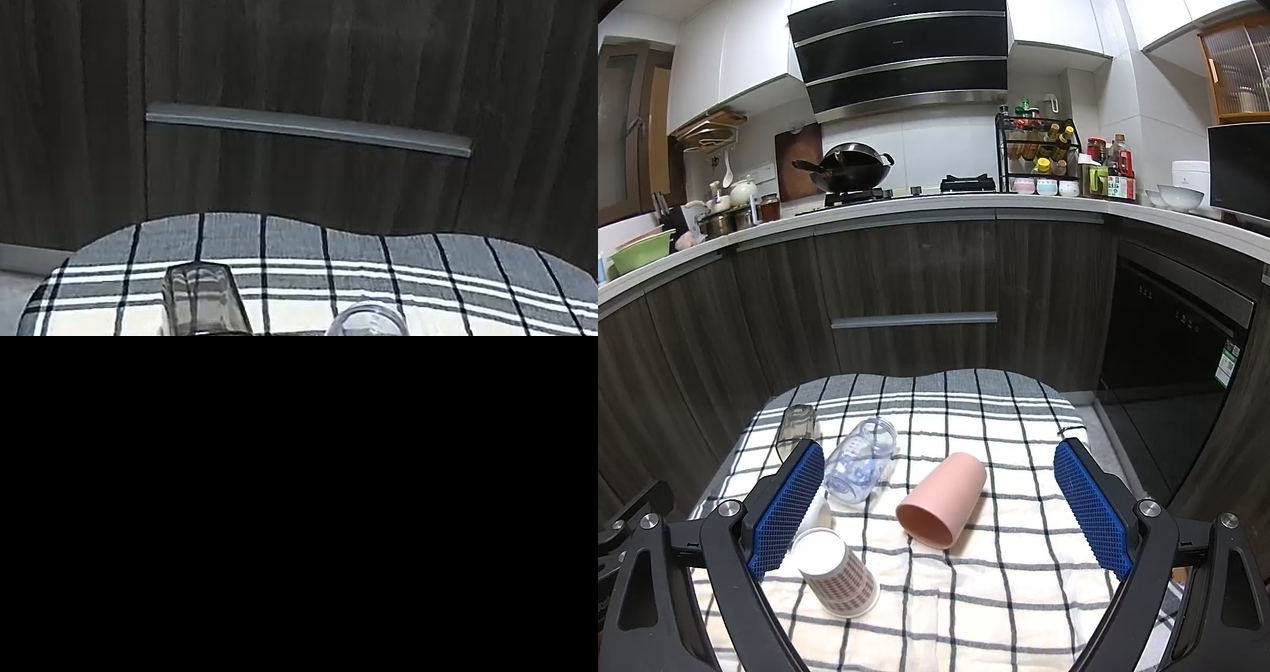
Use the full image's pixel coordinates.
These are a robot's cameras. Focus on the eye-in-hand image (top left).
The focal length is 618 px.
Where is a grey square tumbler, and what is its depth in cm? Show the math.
Pixel: (209, 332)
Edges: (166, 335), (251, 327)
Span in the image = √((251 - 166)² + (335 - 327)²) = 85 px
True span ≈ 5.8 cm
Distance from the camera = focal length × true span / span in the image = 618 × 5.8 / 85 = 42.2 cm
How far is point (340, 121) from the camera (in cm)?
106.2
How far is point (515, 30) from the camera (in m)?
0.912
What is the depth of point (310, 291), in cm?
55.6
